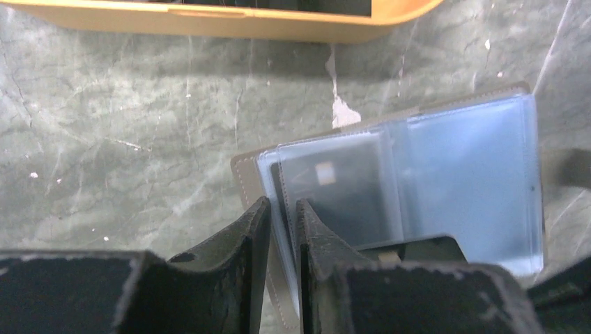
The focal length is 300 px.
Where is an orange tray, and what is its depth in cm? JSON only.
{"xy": [146, 17], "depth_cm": 10.8}
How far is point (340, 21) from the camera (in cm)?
10.4
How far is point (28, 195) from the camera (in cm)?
14.5
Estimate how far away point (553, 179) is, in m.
0.178
